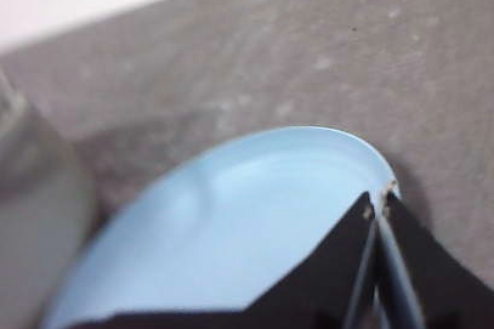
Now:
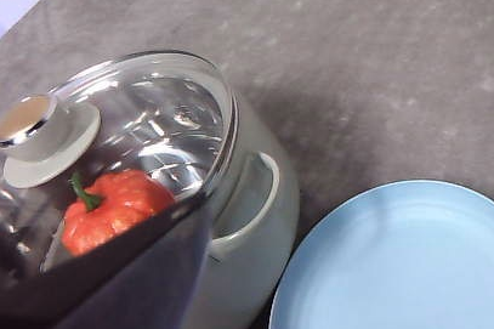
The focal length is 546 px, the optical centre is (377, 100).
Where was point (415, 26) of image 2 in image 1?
[249, 46]
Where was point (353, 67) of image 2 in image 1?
[183, 92]
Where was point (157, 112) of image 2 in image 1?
out of view
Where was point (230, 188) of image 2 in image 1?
out of view
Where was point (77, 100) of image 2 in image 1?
out of view
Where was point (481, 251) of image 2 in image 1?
[321, 190]
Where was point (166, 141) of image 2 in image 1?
out of view
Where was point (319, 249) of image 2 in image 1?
[122, 245]
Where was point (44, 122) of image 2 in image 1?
out of view
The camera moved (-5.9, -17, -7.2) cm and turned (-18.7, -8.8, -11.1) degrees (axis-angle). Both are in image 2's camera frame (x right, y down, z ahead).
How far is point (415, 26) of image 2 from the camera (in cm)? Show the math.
Match in image 1: (249, 46)
Lens distortion: small
Without the rotation = (249, 46) rotated by (18.7, 8.8, 11.1) degrees = (359, -161)
Disparity in y = -161 − 26 = -187 px
Pixels from centre = -161 − 100 = -261 px
Depth = (focal length × move down − pixels from centre × move ahead) ÷ disparity = (546 × (-17) − (-261) × (-7.2)) ÷ (-187) = (-9282 − 1879.2) ÷ (-187) = -11161.2 ÷ (-187) = 59.7 cm
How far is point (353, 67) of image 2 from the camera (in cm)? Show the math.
Match in image 1: (183, 92)
Lens distortion: small
Without the rotation = (183, 92) rotated by (18.7, 8.8, 11.1) degrees = (286, -120)
Disparity in y = -120 − 67 = -187 px
Pixels from centre = -120 − 100 = -220 px
Depth = (focal length × move down − pixels from centre × move ahead) ÷ disparity = (546 × (-17) − (-220) × (-7.2)) ÷ (-187) = (-9282 − 1584) ÷ (-187) = -10866 ÷ (-187) = 58.1 cm
